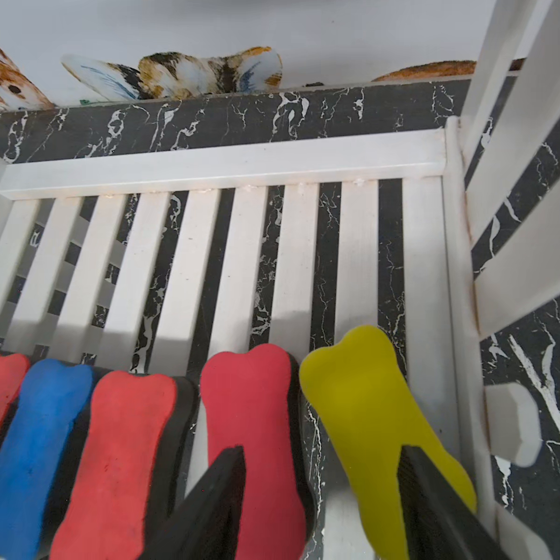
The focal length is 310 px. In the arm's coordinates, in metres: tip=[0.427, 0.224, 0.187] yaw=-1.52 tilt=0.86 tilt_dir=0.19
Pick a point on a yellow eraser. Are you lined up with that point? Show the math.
Yellow eraser: pixel (356, 389)
Where the gripper would land if lowered straight down: (333, 456)
Error right in the picture ≈ 0.009 m
Error up in the picture ≈ 0.022 m
Picture right, in the arm's axes = (cos(yaw), sin(yaw)) = (cos(-1.52), sin(-1.52)) = (0.051, -0.999)
Picture up, in the arm's axes = (-sin(yaw), cos(yaw)) = (0.999, 0.051)
Move = error right × picture right + error up × picture up = 0.009 × (0.051, -0.999) + 0.022 × (0.999, 0.051) = (0.022, -0.008) m
Goal = tip + move = (0.427, 0.224) + (0.022, -0.008) = (0.449, 0.216) m
Length of the move = √(0.022² + (-0.008)²) = 0.023 m
Lined up (within 0.02 m)? 0.023 ≥ 0.02, so no
